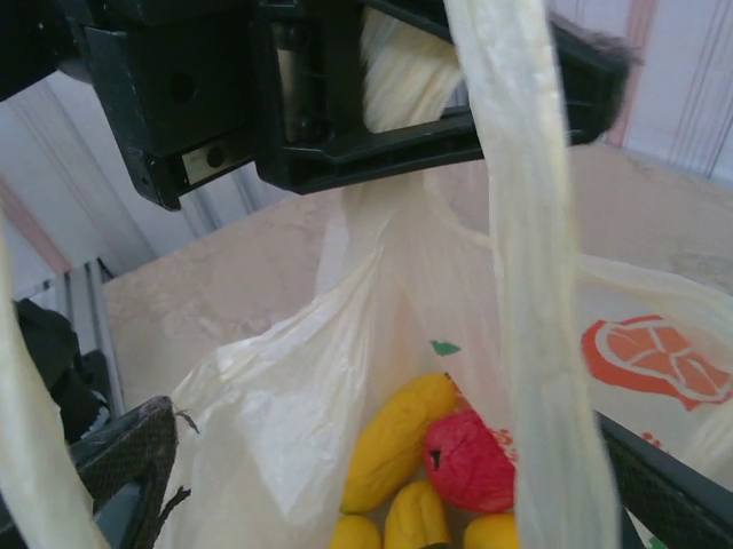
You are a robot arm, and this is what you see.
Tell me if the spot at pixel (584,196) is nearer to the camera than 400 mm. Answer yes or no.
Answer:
no
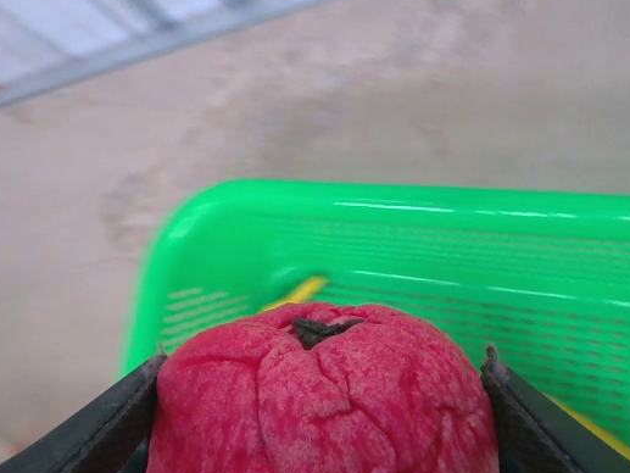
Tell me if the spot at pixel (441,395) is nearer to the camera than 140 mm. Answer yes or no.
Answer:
yes
